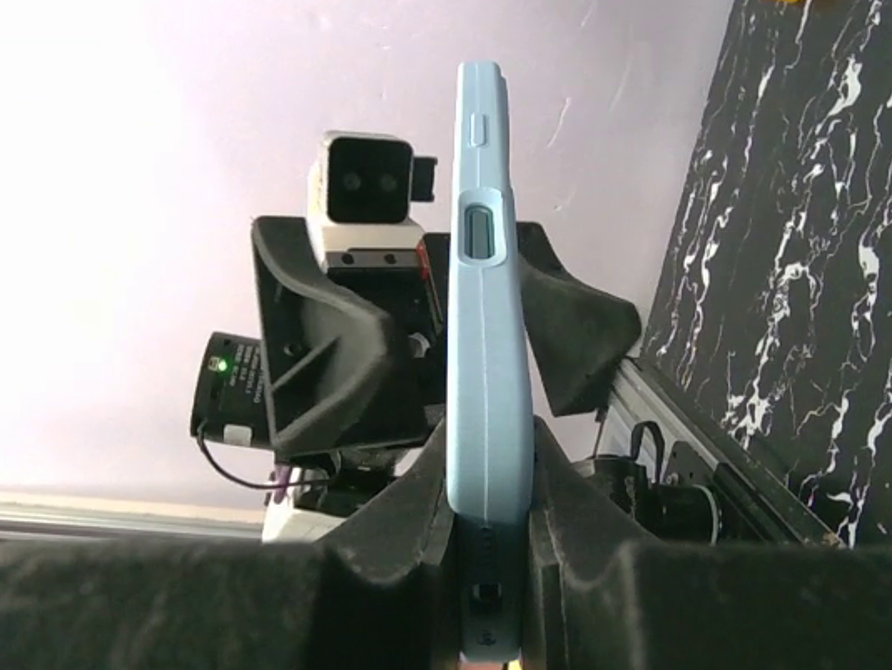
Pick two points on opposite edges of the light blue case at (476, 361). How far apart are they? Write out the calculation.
True size ≈ 1.2 cm
Edge pixels: (448, 361), (527, 361)
Apparent size = 527 - 448 = 79 px
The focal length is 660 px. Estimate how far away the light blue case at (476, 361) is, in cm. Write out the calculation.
Distance from the camera = focal length · true size / apparent size = 660 · 1.2 / 79 = 10.0 cm
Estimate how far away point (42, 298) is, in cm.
73.4
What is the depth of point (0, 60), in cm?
65.1
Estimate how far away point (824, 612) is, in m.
0.032
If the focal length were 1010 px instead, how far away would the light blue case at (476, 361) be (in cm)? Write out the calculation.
Distance from the camera = focal length · true size / apparent size = 1010 · 1.2 / 79 = 15.3 cm
